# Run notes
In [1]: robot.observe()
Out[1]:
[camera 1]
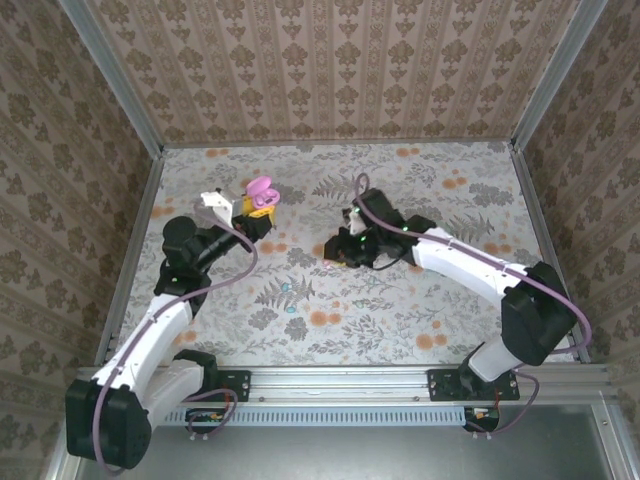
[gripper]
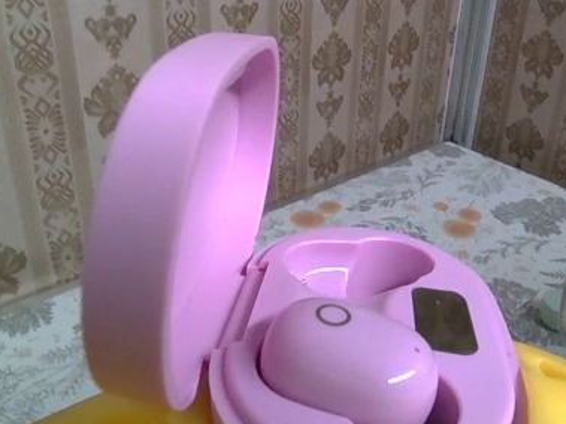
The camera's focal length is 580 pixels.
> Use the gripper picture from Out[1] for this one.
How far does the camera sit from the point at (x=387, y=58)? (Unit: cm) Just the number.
80.0
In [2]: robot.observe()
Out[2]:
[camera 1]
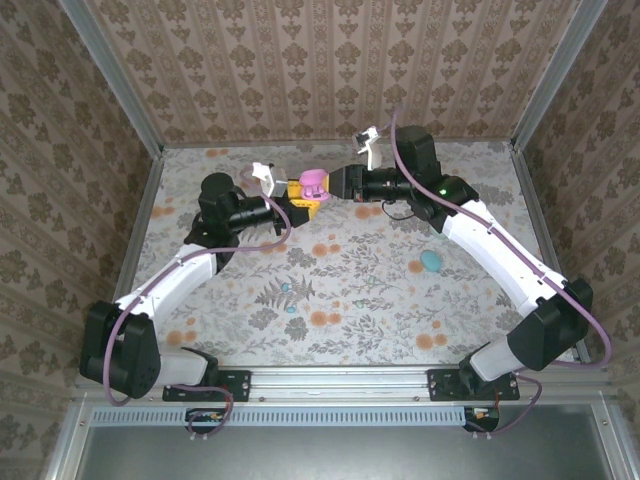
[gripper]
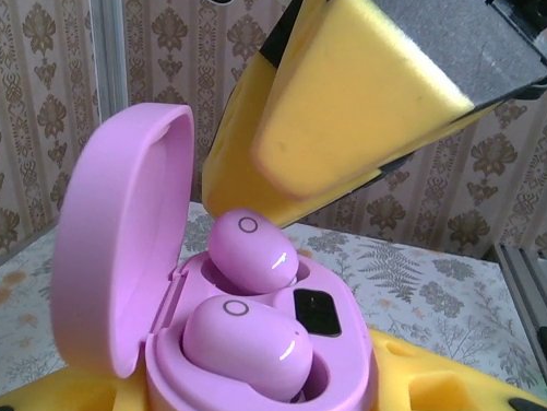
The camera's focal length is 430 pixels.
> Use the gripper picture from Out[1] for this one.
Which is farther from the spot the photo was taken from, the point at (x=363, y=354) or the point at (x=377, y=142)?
point at (x=377, y=142)
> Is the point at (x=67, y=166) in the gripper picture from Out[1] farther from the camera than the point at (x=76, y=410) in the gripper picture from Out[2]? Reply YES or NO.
YES
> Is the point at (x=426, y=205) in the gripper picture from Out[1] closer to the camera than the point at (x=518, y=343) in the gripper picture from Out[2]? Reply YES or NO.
NO
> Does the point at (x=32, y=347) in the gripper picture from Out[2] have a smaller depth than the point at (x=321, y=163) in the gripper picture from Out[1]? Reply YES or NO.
YES
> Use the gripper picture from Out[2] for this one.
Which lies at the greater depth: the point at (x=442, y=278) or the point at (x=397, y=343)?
point at (x=442, y=278)
